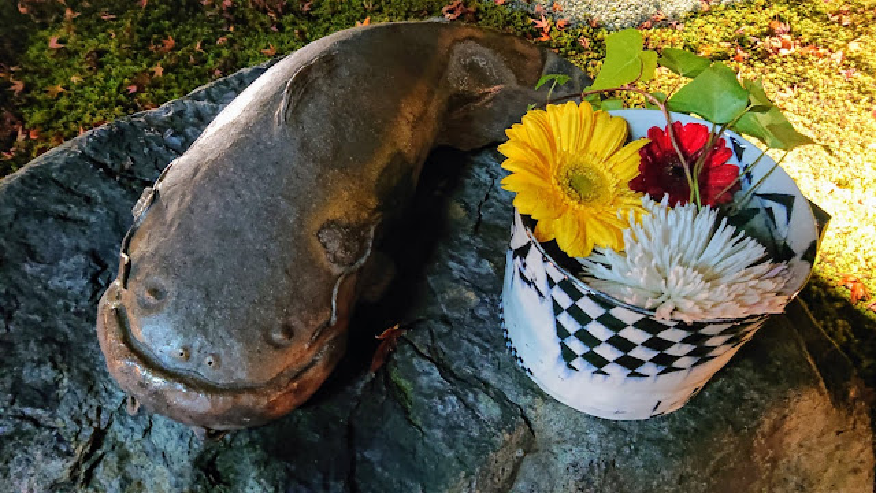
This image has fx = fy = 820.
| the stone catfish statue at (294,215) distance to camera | 21 in |
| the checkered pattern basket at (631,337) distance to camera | 19 in |
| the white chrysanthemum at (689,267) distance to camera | 18 in |
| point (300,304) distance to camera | 21 in |
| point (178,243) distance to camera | 21 in |
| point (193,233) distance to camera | 21 in |
